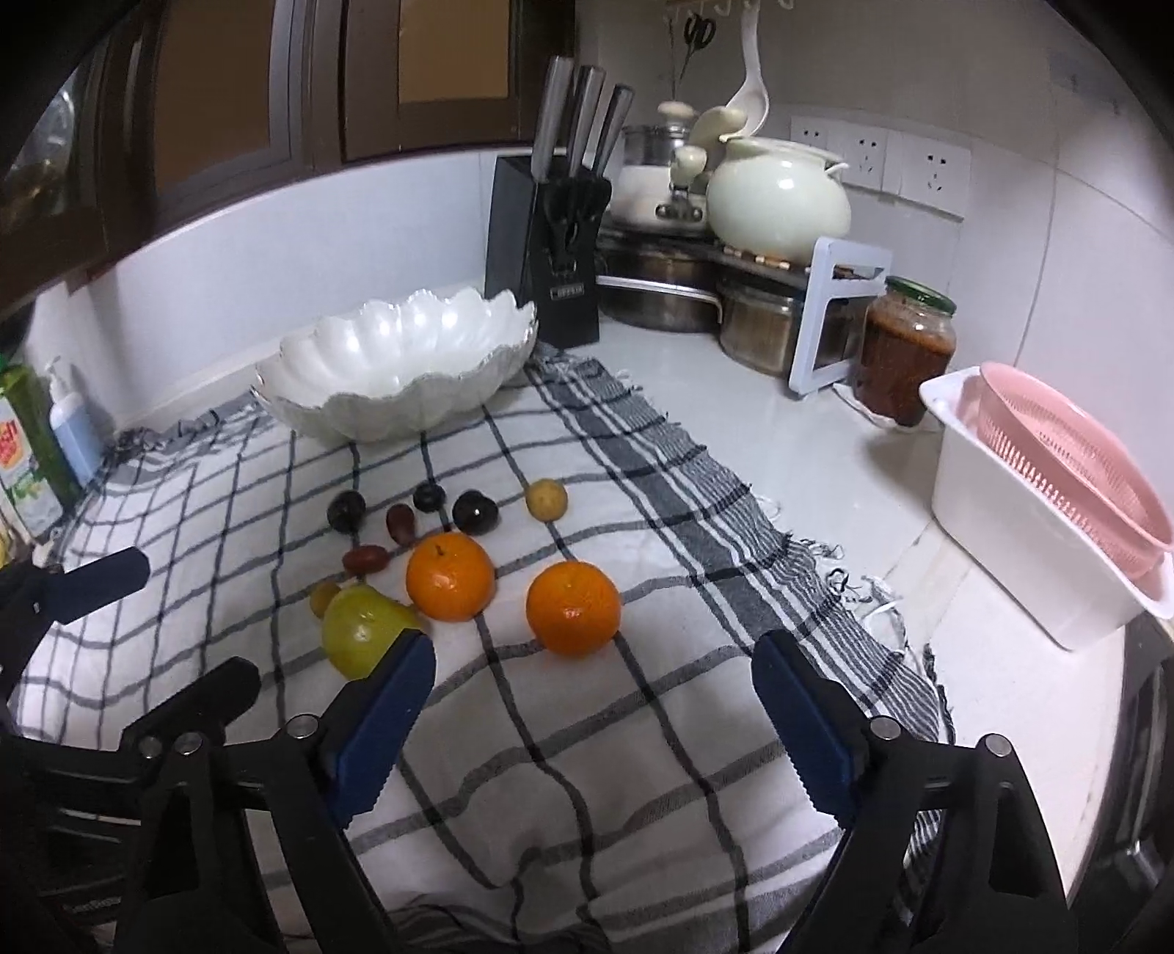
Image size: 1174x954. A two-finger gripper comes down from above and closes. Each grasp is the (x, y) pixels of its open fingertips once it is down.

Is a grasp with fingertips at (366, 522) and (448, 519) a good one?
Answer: No

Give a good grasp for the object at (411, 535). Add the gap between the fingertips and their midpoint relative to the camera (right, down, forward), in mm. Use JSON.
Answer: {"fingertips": [[374, 531], [433, 527]], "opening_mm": 41, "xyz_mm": [-121, 15, 270]}

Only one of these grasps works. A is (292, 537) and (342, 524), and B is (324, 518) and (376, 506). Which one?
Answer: B

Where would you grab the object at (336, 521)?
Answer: [[318, 534], [382, 503]]

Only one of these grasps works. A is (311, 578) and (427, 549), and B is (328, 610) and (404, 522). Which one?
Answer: A

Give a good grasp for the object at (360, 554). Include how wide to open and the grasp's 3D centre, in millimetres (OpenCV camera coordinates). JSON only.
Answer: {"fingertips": [[362, 586], [372, 544]], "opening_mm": 34, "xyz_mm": [-136, 35, 247]}

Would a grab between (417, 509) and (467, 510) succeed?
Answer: No

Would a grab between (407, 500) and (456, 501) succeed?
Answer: Yes

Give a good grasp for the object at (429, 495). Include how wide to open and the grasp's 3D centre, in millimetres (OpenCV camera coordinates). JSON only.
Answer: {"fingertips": [[409, 499], [453, 502]], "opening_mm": 33, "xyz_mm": [-109, -3, 292]}

